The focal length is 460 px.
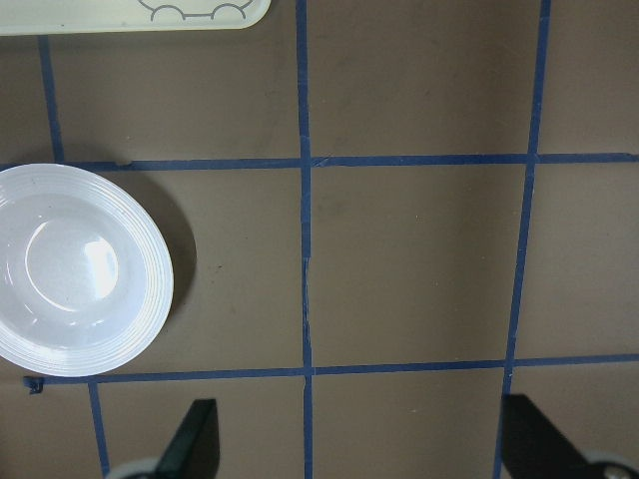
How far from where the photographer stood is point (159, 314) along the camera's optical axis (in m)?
0.477

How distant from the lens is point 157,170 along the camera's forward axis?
1.547 feet

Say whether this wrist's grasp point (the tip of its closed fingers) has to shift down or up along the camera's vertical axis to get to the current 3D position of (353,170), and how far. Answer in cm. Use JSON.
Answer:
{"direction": "up", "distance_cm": 13.0}

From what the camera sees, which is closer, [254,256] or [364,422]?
[254,256]

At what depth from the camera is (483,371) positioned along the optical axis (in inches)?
21.63

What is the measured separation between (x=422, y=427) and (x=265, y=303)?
24.9cm

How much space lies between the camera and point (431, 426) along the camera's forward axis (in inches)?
22.26

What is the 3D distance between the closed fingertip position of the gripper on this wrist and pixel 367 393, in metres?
0.411

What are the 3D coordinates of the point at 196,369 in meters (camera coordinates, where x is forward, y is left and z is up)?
(0.530, 0.143, -0.149)

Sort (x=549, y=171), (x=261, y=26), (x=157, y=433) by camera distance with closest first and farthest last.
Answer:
1. (x=261, y=26)
2. (x=549, y=171)
3. (x=157, y=433)

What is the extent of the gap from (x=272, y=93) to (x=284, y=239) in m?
0.149

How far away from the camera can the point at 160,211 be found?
0.482 metres

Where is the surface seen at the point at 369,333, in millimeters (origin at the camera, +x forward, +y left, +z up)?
(530, -55, -108)

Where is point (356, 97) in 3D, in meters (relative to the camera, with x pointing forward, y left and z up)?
(0.463, -0.035, 0.142)

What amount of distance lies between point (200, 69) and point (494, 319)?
0.416 meters

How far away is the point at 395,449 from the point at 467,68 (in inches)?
17.56

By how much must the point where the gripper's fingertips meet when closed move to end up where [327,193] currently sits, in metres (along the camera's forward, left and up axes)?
(0.326, 0.005, 0.106)

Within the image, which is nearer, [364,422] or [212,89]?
[212,89]

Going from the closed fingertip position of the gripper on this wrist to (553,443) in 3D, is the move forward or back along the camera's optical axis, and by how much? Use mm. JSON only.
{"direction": "back", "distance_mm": 45}

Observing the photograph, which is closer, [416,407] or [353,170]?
[353,170]

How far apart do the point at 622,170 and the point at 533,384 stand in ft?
0.871

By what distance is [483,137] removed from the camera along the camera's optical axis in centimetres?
48.0

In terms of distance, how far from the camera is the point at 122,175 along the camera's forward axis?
0.471m

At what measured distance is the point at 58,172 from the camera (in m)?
0.434

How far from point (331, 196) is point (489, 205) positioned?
0.170 metres

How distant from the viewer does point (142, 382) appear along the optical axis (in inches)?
20.91

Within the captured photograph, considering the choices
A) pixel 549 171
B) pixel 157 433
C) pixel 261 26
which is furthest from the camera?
pixel 157 433
